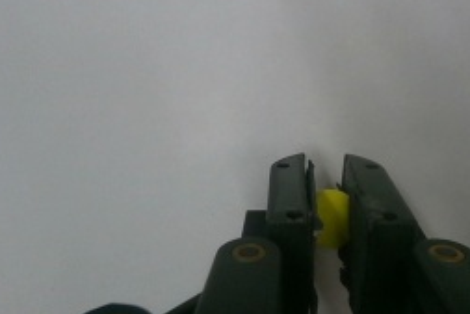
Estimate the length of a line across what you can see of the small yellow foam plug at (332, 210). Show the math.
Physical size ≈ 1.3 cm
Endpoints: (332, 190), (332, 248)
Size in the image = 248 - 190 = 58 px
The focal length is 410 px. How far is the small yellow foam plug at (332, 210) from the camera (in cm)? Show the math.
Depth = focal length * physical size / size in the image = 410 * 1.3 / 58 = 9.2 cm
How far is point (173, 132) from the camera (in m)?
0.123
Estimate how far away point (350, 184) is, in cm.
9.1
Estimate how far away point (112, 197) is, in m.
0.122
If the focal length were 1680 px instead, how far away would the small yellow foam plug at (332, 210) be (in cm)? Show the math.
Depth = focal length * physical size / size in the image = 1680 * 1.3 / 58 = 37.7 cm
